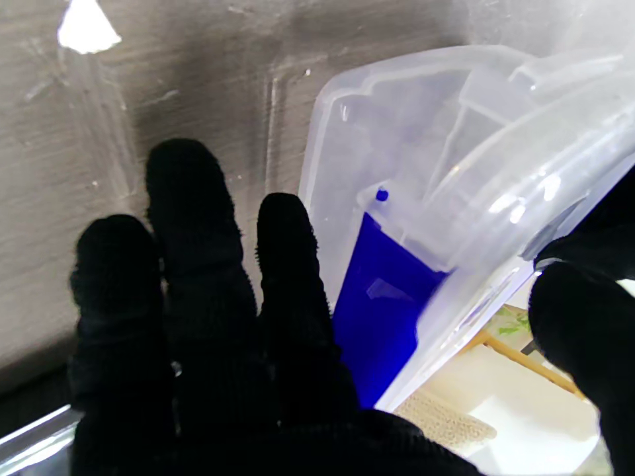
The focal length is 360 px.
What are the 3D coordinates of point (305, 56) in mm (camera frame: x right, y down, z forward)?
(-4, -64, 125)

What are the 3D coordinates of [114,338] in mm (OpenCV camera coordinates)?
(-50, 25, 86)

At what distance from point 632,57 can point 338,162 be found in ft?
0.894

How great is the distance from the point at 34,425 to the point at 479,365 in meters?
0.442

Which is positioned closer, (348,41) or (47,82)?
(47,82)

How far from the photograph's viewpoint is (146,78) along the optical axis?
101 millimetres

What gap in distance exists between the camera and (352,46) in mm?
134

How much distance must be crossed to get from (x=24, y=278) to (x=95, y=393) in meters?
0.065

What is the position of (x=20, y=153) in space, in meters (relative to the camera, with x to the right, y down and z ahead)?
(-0.083, -0.024, 0.095)

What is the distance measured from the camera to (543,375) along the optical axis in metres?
0.437

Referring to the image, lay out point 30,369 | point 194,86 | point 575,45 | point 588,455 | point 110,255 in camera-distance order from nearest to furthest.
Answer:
1. point 110,255
2. point 194,86
3. point 30,369
4. point 575,45
5. point 588,455

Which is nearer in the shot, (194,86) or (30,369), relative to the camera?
(194,86)

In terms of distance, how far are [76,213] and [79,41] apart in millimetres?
55

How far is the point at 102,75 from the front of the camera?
0.308 feet

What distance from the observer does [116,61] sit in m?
0.094

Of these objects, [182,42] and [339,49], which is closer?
[182,42]

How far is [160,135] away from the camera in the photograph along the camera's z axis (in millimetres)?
115

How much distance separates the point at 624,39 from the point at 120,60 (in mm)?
320

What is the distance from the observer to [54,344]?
15.0 cm

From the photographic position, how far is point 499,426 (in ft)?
1.280

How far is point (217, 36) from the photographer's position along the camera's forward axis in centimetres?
10.4

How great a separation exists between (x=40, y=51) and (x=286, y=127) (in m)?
0.081

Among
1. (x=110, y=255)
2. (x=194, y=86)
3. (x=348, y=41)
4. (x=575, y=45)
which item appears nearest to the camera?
(x=110, y=255)
